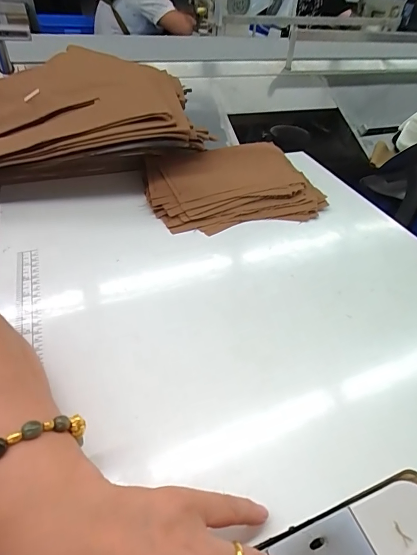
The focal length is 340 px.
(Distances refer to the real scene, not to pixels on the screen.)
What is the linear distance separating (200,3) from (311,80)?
1.182m

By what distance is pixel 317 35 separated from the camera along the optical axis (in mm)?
940

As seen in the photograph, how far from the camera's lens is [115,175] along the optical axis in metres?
0.543

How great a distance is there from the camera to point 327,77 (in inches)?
37.92

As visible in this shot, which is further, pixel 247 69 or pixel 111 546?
pixel 247 69

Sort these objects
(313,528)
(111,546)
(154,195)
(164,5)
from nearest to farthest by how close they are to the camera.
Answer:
(111,546) → (313,528) → (154,195) → (164,5)

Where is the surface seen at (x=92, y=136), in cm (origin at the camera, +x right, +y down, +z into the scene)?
(-15.3, -18.6, 44.7)

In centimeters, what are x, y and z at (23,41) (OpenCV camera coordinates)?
(-38.0, -48.4, 69.3)

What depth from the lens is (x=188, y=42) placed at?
1113mm

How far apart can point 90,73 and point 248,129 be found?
0.396 metres

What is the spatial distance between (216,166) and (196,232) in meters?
0.132

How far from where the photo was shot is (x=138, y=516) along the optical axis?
0.176m

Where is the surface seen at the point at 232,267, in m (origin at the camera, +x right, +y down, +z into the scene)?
(0.035, -0.015, 0.488)

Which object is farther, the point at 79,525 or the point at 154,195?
the point at 154,195

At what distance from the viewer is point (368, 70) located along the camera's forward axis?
101.3 cm

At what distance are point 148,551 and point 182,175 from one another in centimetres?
44.4

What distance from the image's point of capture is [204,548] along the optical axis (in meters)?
0.172

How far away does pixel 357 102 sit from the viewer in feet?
3.345

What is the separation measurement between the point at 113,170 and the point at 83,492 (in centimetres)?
47.4

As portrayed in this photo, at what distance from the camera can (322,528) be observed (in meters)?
0.223

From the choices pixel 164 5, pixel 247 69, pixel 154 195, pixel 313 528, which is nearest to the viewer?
pixel 313 528

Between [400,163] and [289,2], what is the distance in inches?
37.28

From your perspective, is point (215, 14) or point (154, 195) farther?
point (215, 14)
